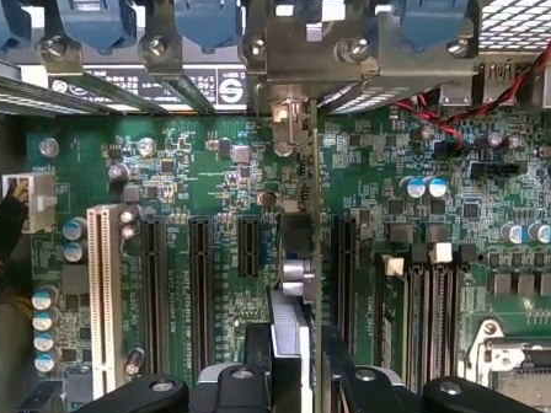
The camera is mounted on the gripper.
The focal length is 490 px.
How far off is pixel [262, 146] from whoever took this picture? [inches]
about 8.2 inches

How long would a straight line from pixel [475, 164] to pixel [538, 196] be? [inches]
about 1.3 inches

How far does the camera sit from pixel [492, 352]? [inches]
about 8.6 inches

